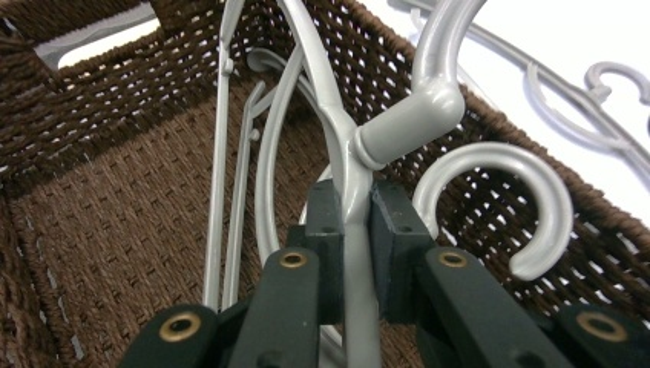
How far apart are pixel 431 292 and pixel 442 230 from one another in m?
0.187

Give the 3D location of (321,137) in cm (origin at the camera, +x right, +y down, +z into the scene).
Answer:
(-0.3, -4.0, 28.6)

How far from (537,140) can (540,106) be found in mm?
45

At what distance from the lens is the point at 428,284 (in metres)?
0.069

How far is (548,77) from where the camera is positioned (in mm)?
333

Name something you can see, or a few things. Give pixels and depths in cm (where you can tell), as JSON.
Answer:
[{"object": "brown wicker basket", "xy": [115, 230], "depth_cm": 23.7}, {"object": "grey hanger", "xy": [399, 126]}]

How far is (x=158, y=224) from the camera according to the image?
24.2cm

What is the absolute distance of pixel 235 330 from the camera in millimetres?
66

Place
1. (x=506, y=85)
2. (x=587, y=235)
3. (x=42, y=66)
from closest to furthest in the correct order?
(x=587, y=235) < (x=42, y=66) < (x=506, y=85)

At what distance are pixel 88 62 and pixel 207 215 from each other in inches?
5.39

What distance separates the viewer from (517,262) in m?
0.138

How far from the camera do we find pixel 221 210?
24.2 centimetres

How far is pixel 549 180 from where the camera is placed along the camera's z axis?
0.137 m

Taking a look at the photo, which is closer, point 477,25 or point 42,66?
point 42,66

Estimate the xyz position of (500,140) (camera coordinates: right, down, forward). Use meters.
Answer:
(0.082, -0.021, 0.154)

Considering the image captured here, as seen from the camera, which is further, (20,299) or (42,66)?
(42,66)

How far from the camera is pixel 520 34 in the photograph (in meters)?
0.373

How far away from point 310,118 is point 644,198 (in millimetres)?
285
